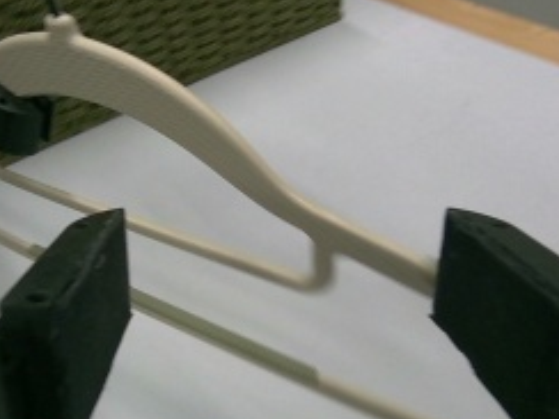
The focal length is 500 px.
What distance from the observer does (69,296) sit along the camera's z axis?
0.232ft

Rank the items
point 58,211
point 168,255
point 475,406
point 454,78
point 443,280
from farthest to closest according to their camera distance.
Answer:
point 454,78
point 58,211
point 168,255
point 475,406
point 443,280

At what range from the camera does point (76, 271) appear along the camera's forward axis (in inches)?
2.98

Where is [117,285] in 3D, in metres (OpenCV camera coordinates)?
(-0.031, 0.014, 0.093)

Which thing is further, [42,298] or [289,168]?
[289,168]

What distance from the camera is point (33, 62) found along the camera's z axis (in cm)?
14.7

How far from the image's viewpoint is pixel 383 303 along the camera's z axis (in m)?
0.27

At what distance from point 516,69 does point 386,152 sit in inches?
6.18

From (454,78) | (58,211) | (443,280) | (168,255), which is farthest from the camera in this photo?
(454,78)

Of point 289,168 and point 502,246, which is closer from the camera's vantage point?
point 502,246

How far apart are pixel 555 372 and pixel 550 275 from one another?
1.4cm

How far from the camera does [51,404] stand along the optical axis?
0.07 metres

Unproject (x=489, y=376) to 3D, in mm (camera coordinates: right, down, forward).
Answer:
(36, 29, 89)

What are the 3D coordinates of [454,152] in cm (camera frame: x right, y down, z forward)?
(12.0, -4.0, 35.5)

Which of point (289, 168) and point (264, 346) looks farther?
point (289, 168)

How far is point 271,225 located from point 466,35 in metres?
0.29

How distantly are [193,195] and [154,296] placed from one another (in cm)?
8.4

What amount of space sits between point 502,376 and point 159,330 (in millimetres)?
207

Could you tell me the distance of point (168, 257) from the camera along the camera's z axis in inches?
11.70

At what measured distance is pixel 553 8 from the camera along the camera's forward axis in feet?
4.62

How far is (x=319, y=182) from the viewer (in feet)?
1.11

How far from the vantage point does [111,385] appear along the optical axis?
24.0cm

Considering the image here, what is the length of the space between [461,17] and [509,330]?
1.735ft
